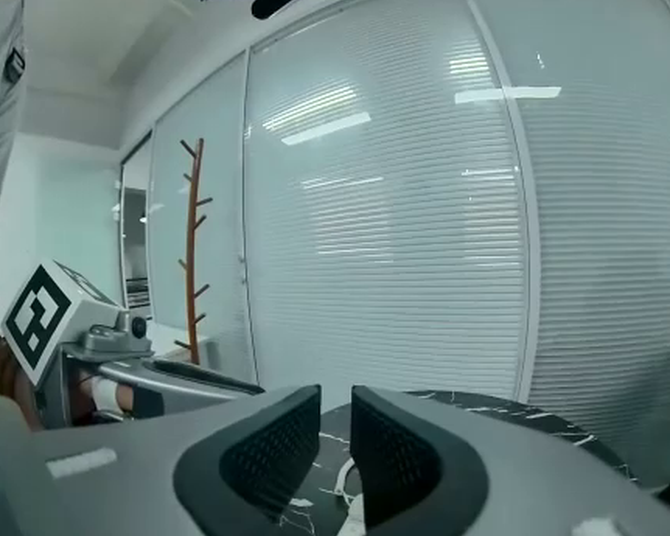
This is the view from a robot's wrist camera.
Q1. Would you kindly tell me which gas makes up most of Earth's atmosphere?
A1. Nitrogen makes up most of Earth's atmosphere.

Q2. Is it the case that pixel x=233, y=198 is closer to the camera than pixel x=179, y=236? Reply YES or NO.
A2. YES

Q3. Checking: how far is pixel x=546, y=291 from my camera right now? Reply in plain English.
A3. Close to 51.5 centimetres.

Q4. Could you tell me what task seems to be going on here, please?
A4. The gripper seems to be reaching towards a white object on the dark, white-veined surface, perhaps to pick it up.

Q5. Of the two, the wooden coat stand at x=190, y=241 and pixel x=541, y=269, which is closest to the camera? Reply in plain English.
A5. Pixel x=541, y=269, by the look of it.

Q6. In this picture, how far from the camera is pixel x=488, y=381? Reply in plain English.
A6. Looks like 59.8 centimetres.

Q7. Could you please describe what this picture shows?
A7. A wide-angle view past a gripper's black jaws shows a dark, white-veined round surface with a white object on it, a second device carrying a black-and-white marker cube on the left, and a wooden coat stand in front of frosted glass panels with blinds.

